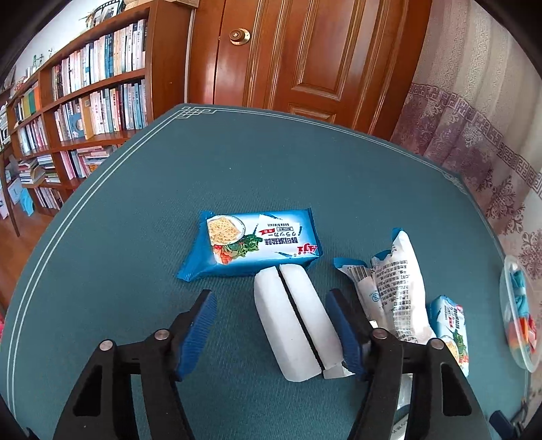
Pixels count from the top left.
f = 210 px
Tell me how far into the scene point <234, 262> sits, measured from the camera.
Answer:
Depth: 13.3 centimeters.
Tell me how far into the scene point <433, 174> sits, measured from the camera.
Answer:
Depth: 34.8 centimeters.
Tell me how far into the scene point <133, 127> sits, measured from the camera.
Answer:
Depth: 60.7 centimeters.
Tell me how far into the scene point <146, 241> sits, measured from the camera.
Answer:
Depth: 15.5 centimeters.
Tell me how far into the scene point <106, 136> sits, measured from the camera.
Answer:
Depth: 58.5 centimeters.
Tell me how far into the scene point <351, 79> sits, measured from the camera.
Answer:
Depth: 55.8 centimeters.
